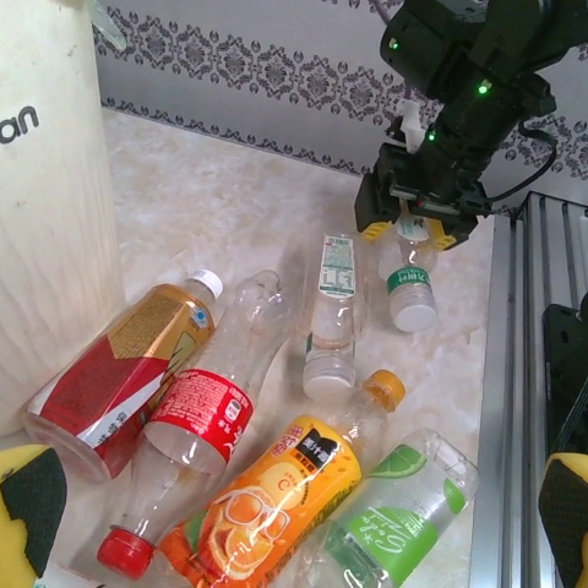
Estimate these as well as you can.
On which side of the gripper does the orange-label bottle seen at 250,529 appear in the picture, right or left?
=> Left.
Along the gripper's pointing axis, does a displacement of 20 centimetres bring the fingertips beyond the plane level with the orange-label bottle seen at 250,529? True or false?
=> True.
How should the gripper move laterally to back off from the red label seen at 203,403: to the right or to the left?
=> Right.
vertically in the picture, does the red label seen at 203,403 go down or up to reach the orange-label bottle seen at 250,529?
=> Down.
